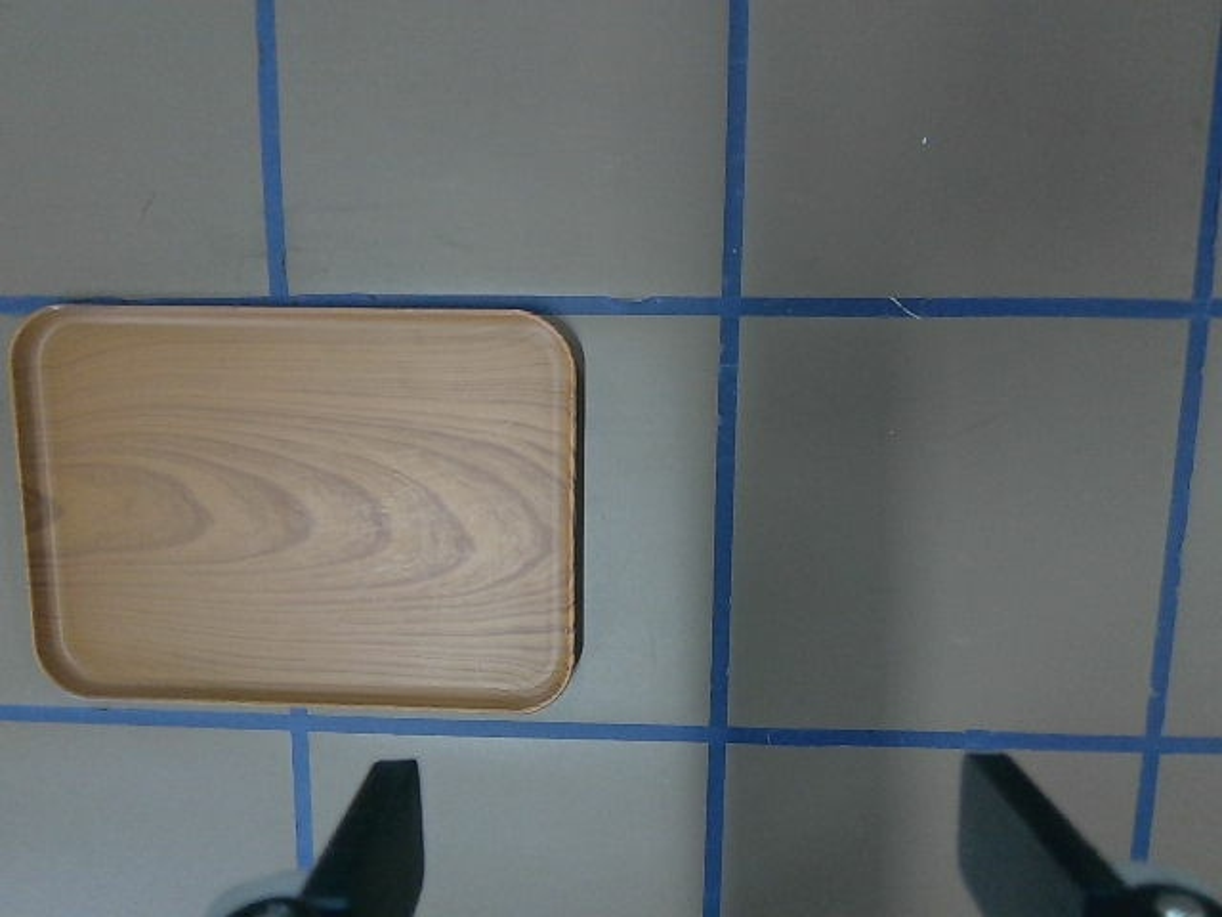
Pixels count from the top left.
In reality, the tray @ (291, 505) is 31 centimetres wide.
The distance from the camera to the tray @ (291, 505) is 49 centimetres.
